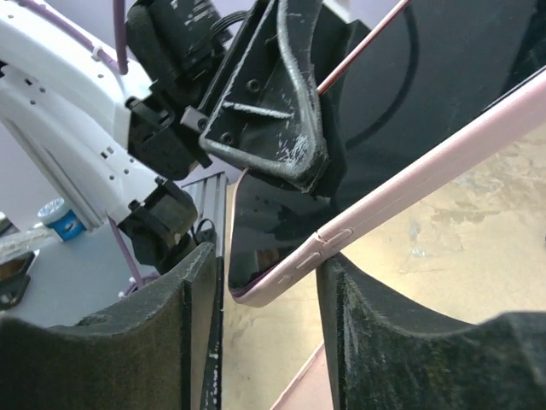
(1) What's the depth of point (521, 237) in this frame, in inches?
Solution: Somewhere near 15.6 inches.
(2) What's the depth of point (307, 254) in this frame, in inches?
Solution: Somewhere near 4.7 inches.
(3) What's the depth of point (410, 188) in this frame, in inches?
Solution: Somewhere near 4.0 inches.
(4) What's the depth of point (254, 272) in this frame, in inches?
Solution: Somewhere near 5.3 inches.
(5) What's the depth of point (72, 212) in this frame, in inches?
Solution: Somewhere near 29.5 inches.
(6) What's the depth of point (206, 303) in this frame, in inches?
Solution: Somewhere near 4.9 inches.
